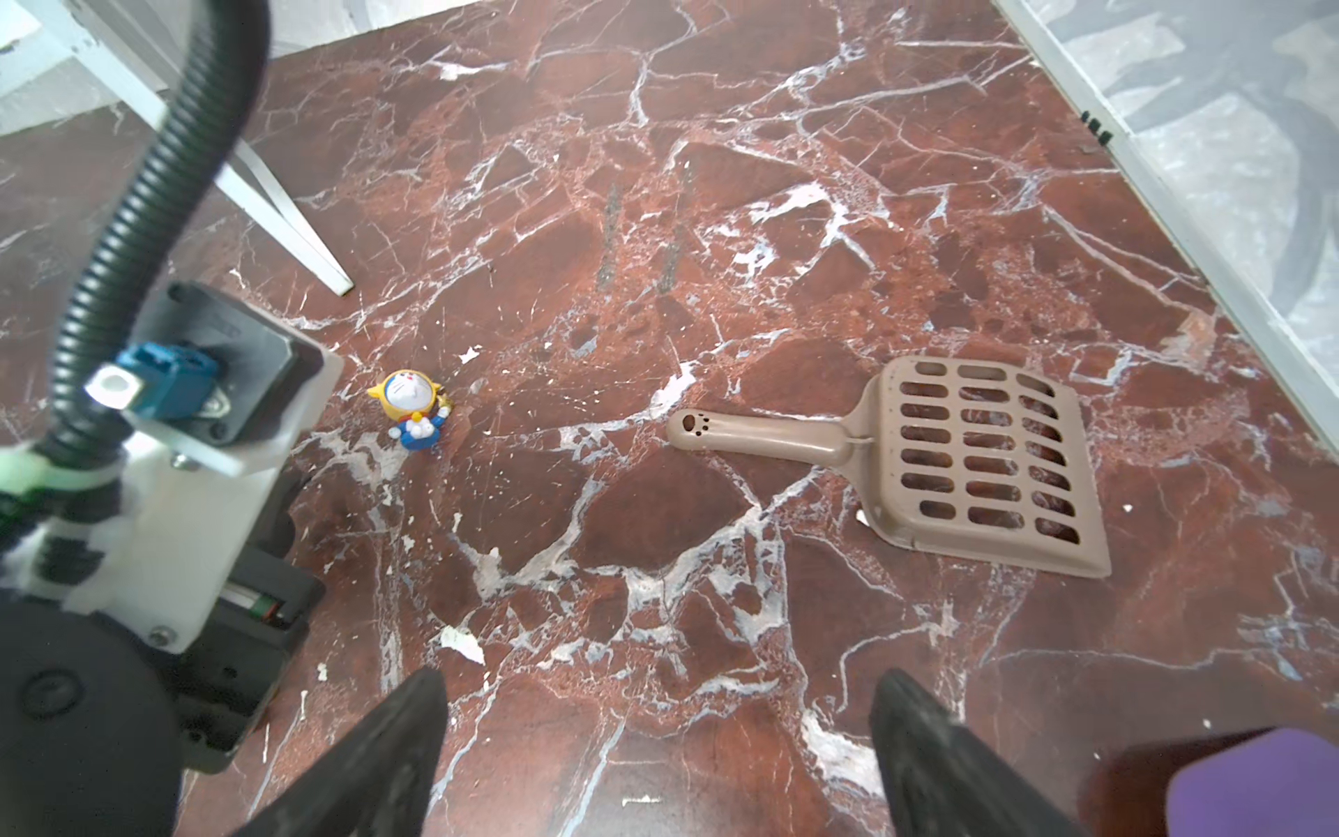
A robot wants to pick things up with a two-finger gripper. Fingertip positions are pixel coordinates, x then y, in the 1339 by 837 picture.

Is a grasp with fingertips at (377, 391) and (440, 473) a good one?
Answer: Yes

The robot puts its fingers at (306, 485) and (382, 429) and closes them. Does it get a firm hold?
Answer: No

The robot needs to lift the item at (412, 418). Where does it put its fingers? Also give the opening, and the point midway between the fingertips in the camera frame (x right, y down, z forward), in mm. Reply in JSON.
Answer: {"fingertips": [[384, 443], [460, 392]], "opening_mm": 50, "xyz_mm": [-135, -2, 277]}

